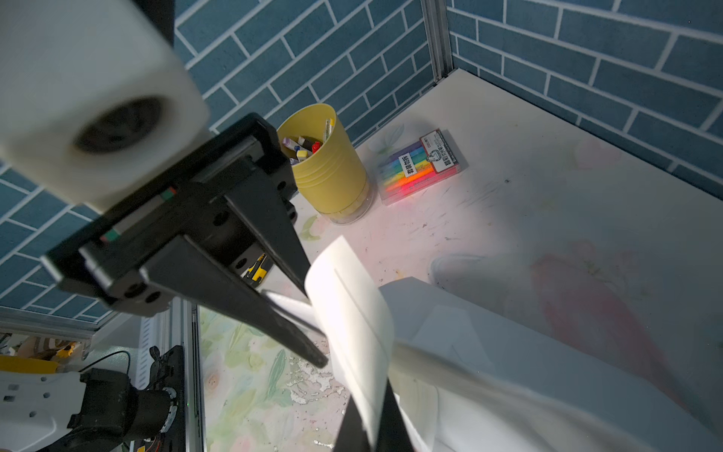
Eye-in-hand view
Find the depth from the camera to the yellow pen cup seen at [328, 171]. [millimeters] Looks like 364 mm.
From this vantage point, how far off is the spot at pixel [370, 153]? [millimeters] Roughly 533 mm.
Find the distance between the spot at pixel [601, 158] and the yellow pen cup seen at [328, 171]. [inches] Estimated: 15.1 in.
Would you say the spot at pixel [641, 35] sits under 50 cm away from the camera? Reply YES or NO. YES
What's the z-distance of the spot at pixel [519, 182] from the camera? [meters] 0.381 m, roughly.
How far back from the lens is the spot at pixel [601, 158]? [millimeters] 353 mm.
